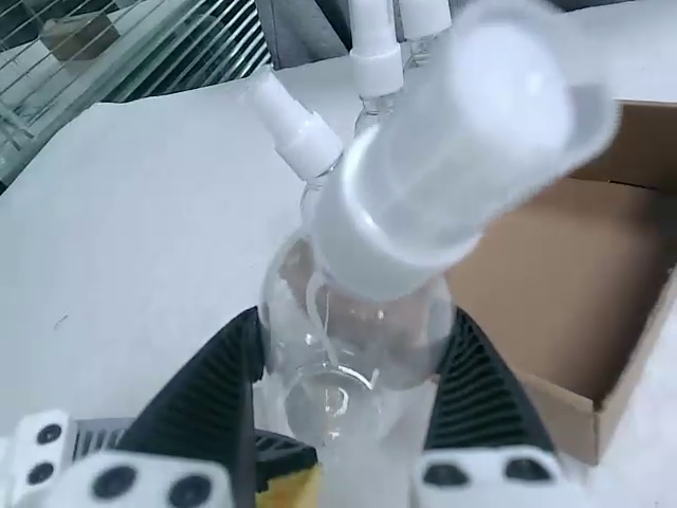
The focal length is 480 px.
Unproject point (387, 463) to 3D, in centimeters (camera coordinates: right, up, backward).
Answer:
(1.7, -9.4, -21.7)

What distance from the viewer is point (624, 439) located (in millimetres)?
190

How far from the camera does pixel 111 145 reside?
1.897ft

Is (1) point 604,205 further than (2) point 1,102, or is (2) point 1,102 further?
(2) point 1,102

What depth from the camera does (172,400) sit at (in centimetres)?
9.2

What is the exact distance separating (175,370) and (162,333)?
37 millimetres

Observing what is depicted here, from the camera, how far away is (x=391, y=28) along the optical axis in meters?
0.191

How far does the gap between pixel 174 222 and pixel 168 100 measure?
0.278 m

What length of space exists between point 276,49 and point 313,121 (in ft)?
1.345

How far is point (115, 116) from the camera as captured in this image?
2.103ft

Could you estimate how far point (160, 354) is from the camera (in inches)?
12.30

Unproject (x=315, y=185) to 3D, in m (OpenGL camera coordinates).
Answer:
(-0.013, 0.026, -0.182)

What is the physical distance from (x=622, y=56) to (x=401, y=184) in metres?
0.363

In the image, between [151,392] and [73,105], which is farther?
[73,105]

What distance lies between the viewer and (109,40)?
2.584ft

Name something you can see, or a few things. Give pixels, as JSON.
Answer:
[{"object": "clear bottle", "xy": [349, 319]}]

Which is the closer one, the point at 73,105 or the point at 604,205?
the point at 604,205

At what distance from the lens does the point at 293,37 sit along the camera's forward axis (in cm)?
50.4
